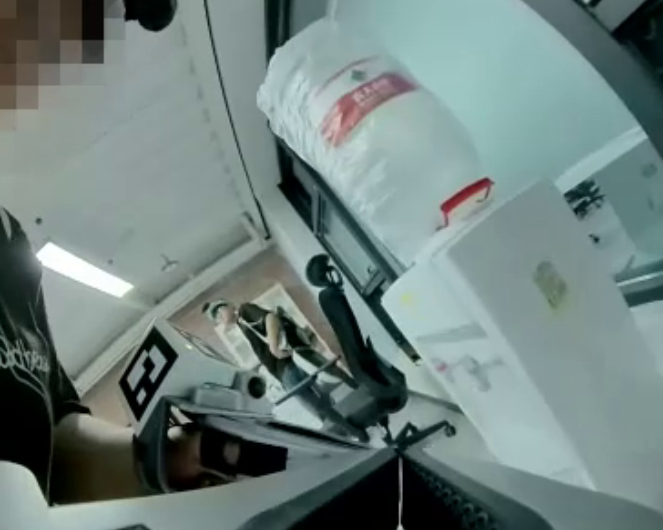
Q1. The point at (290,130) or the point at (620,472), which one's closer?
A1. the point at (620,472)

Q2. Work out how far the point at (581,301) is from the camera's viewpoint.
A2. 29.2 centimeters

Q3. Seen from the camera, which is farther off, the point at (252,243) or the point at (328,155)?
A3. the point at (252,243)

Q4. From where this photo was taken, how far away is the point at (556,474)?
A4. 26.6 centimeters

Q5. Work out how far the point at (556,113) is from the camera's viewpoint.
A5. 54.8 centimeters

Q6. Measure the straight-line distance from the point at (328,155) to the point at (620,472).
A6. 74.6 centimeters

